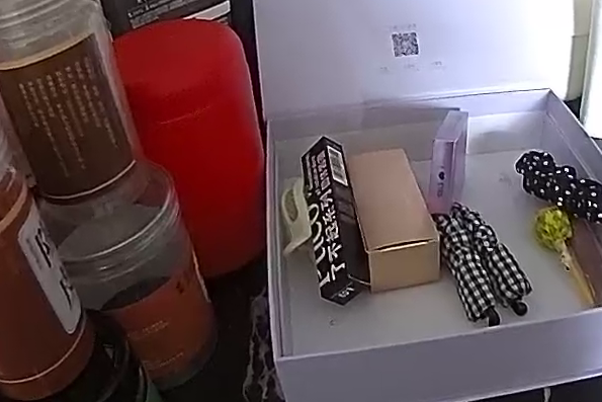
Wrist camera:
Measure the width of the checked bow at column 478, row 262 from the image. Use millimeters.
Roughly 39 mm.

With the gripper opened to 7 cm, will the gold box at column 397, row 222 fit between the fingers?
Yep

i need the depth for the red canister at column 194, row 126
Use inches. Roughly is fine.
Around 13 in.

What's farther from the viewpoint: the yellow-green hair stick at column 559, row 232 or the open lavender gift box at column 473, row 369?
The yellow-green hair stick sits farther back.

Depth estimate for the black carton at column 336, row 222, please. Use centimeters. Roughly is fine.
I'd say 37 cm.

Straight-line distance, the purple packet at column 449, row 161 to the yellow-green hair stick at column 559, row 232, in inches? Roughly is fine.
3 in or so.

